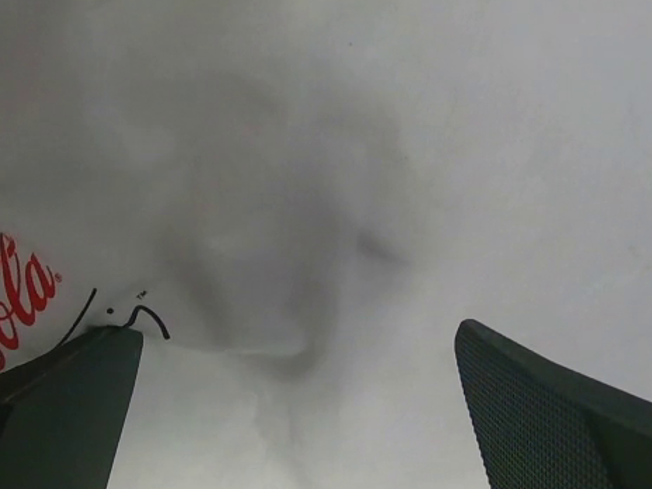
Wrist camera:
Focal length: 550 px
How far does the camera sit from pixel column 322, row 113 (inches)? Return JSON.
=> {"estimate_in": 5.4}
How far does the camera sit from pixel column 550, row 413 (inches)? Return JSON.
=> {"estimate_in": 3.7}
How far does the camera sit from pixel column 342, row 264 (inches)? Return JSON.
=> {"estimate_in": 6.3}
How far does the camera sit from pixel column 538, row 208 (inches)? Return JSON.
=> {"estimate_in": 6.9}
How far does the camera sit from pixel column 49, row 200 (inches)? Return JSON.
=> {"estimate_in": 5.0}
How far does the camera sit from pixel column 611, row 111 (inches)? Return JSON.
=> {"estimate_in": 6.6}
